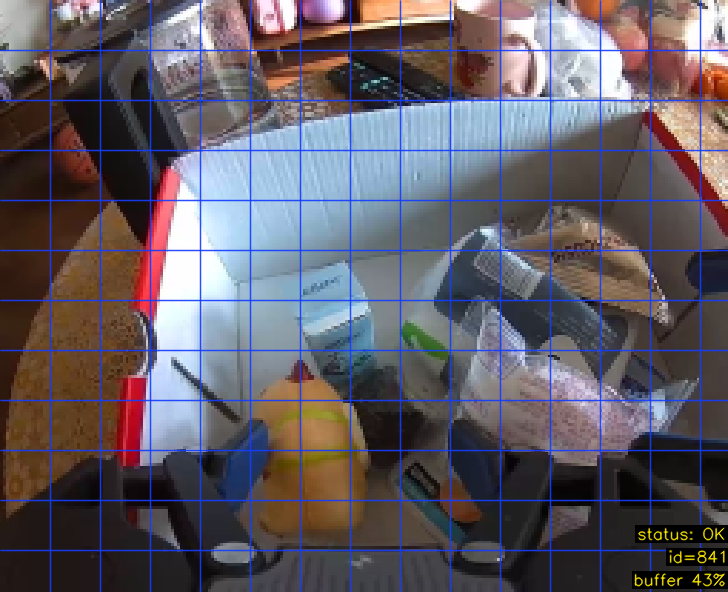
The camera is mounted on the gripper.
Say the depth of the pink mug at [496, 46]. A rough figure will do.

0.34 metres

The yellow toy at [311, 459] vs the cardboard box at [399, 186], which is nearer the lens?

the yellow toy

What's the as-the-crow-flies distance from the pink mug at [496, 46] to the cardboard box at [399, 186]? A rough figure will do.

0.22 metres

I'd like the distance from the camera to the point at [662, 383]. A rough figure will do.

0.20 metres

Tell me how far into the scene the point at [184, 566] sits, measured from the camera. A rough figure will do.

0.05 metres

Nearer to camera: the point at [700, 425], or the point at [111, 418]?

the point at [700, 425]

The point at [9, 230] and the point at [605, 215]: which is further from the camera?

the point at [9, 230]

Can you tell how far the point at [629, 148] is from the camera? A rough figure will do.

0.22 metres

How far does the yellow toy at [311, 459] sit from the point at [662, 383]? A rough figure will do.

0.20 metres

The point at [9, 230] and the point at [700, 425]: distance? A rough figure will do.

1.87 metres

